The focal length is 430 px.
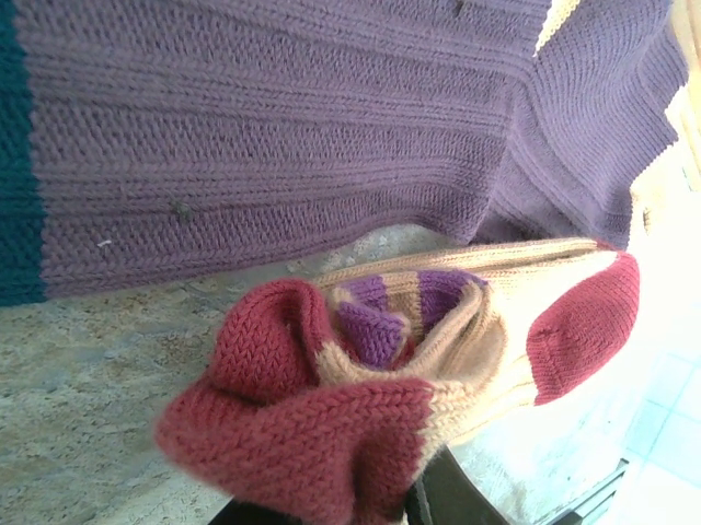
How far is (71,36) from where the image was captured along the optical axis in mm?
51

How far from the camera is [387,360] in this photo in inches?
3.24

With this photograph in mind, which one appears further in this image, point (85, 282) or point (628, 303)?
point (628, 303)

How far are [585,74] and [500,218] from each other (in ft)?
0.15

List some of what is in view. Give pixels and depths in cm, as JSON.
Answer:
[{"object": "tan sock", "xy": [438, 361], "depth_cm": 8.5}]

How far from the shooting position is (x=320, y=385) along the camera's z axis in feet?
0.24

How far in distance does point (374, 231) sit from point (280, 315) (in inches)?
1.54

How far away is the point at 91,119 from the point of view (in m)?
0.06

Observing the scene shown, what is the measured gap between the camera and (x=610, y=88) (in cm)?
13.5

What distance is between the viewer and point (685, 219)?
326 mm

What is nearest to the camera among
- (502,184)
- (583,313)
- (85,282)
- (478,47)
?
(85,282)

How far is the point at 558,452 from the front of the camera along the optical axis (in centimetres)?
29.6

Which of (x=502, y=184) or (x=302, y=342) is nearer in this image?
(x=302, y=342)

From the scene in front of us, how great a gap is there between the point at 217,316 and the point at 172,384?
0.051ft

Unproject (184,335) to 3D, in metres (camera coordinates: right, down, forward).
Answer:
(-0.031, 0.014, 0.082)

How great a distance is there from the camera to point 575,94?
121 millimetres

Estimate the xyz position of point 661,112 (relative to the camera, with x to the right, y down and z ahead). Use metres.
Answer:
(0.124, -0.061, 0.169)
